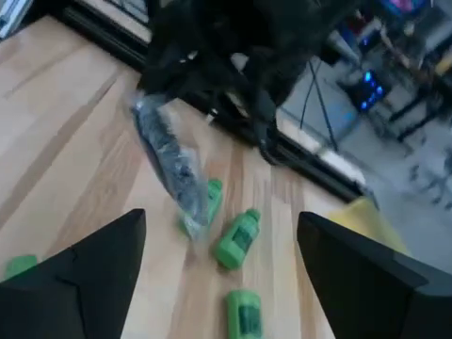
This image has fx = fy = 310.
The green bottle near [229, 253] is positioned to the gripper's right.
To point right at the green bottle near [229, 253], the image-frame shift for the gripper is down.
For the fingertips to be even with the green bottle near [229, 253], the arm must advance 207mm.
